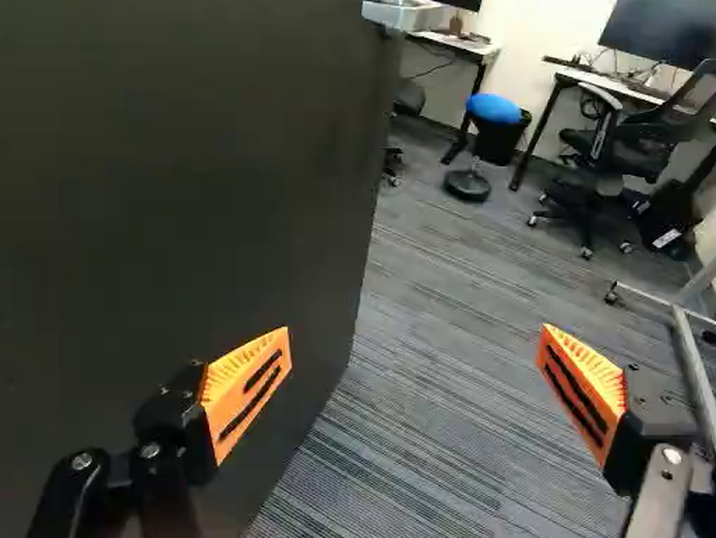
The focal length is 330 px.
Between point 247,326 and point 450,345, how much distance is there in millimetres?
974

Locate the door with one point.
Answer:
(157,147)

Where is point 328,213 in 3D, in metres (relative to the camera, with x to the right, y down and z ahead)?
(-0.042, -0.083, 0.498)

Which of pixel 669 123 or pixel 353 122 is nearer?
pixel 353 122

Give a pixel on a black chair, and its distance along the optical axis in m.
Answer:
(624,139), 1.455 m

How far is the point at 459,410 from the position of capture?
105.8cm

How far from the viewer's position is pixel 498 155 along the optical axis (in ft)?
8.26

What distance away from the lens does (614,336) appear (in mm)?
1336

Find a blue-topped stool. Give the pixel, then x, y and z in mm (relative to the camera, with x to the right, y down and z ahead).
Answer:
[494,109], at (728, -853, 1661)

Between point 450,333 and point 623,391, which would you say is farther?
point 450,333

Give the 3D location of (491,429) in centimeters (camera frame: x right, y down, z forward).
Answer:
(42.5, 51.1, 101.3)

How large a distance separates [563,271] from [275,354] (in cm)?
184.9

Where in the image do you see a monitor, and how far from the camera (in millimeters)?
(667,20), 1527 millimeters

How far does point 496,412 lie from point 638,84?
2.25 metres

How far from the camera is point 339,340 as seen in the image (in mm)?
869

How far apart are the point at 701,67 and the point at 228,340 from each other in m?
1.91

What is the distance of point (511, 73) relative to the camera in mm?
2317

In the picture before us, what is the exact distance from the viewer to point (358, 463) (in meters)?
0.93

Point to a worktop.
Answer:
[605,84]

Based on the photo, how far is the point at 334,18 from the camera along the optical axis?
0.33m

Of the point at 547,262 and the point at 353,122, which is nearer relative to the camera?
the point at 353,122

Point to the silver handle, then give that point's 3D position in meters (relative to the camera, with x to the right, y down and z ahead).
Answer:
[402,9], at (0.049, -0.285, 0.350)

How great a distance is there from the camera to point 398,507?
0.86 meters
